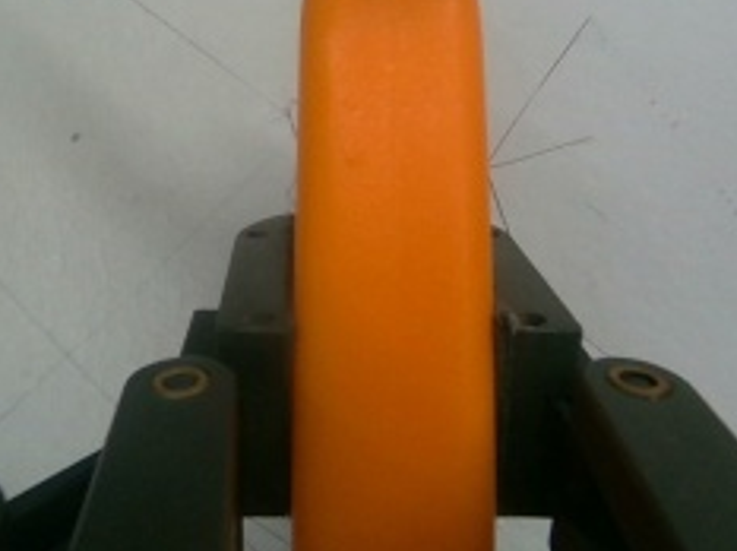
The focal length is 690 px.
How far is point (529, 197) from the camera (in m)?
0.192
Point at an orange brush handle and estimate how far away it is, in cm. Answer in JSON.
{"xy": [393, 289], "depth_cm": 7.6}
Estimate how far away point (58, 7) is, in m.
0.229
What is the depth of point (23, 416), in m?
0.177
